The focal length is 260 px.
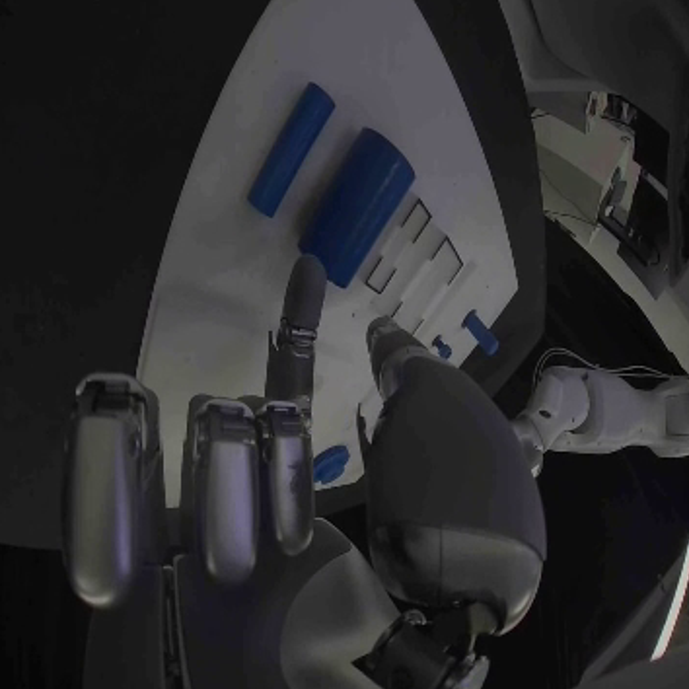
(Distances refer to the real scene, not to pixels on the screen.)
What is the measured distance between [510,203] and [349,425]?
10.28 inches

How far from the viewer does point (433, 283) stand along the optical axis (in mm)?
197

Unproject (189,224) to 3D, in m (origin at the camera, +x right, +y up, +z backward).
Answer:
(-0.070, 0.047, -0.104)

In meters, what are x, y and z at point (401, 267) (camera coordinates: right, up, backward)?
(0.040, 0.042, -0.177)

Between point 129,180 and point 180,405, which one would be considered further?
point 180,405

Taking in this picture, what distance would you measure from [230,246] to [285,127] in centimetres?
5.4

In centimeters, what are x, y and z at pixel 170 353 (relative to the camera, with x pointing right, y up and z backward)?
(-9.5, -0.2, -12.2)

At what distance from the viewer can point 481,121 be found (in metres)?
0.157

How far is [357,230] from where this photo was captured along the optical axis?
0.119m

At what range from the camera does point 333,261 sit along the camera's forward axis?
0.410 feet

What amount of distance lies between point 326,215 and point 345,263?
0.070 ft

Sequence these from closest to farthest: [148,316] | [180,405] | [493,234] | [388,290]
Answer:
[148,316], [180,405], [388,290], [493,234]

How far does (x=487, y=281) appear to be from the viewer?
27.8cm

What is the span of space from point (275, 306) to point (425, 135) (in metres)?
0.127

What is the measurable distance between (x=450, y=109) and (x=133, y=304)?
21.0cm

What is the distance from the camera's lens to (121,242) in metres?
0.091

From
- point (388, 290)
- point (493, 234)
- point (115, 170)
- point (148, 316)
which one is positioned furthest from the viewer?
point (493, 234)

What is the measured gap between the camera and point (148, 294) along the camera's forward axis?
0.364 feet

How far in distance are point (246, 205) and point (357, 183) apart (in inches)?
2.09

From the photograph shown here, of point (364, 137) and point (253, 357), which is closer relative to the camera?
point (364, 137)

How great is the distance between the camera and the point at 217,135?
0.090m

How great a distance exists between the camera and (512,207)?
0.232 meters
